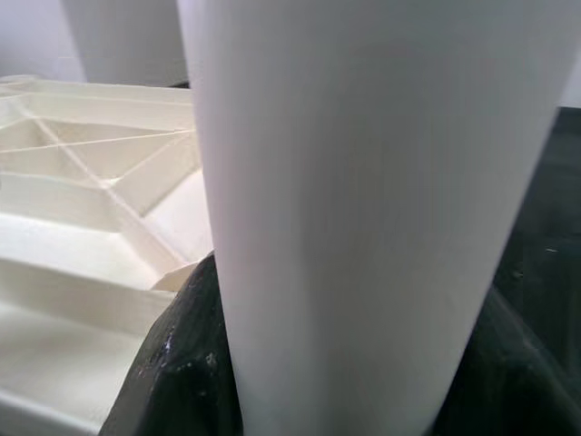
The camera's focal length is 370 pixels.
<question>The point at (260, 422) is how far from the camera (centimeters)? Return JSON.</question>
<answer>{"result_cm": 6.1}</answer>
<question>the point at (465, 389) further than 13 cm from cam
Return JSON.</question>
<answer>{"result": false}</answer>
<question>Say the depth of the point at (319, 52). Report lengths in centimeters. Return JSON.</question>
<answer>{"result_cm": 4.4}</answer>
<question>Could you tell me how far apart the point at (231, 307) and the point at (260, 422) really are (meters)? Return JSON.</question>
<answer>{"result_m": 0.021}</answer>
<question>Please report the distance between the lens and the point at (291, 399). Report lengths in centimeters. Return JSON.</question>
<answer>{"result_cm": 5.9}</answer>
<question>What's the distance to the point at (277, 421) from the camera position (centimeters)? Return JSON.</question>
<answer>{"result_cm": 6.0}</answer>
